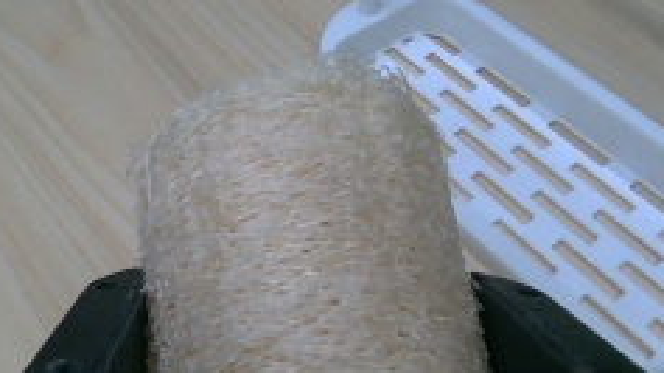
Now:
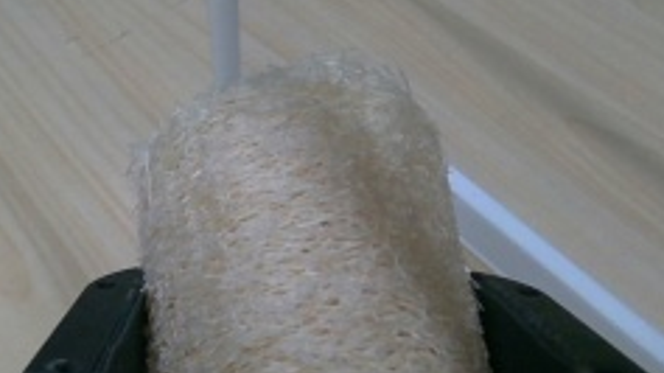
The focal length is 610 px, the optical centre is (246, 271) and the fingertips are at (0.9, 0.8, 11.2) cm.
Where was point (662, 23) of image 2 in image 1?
out of view
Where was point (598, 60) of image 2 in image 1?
out of view
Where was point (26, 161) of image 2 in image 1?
[192, 55]
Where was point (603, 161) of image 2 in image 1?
out of view
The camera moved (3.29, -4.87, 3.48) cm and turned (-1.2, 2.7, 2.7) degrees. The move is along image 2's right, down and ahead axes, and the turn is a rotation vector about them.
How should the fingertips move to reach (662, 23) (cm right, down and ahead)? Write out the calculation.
In image 1: out of view, so can't triangulate
Estimated depth ≈ 21.1 cm
Right of the camera ≈ 14.6 cm
Down from the camera ≈ -8.7 cm
From the fingertips = (right, down, depth) − fingertips = (14.6, -8.7, 21.1) − (0.9, 0.8, 11.2) = (13.7, -9.5, 9.9) cm
If I closed now, would that point be between the fingertips? no
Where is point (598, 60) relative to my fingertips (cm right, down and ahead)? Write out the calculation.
In image 1: out of view, so can't triangulate
Estimated depth ≈ 20.3 cm
Right of the camera = (x − centre x) × depth / focal length = (598 − 246) × 20.3 / 610 = 11.7 cm
Down from the camera = (y − centre y) × depth / focal length = (60 − 271) × 20.3 / 610 = -7.0 cm
From the fingertips = (right, down, depth) − fingertips = (11.7, -7.0, 20.3) − (0.9, 0.8, 11.2) = (10.8, -7.8, 9.1) cm
If I closed now, would that point be between the fingertips? no
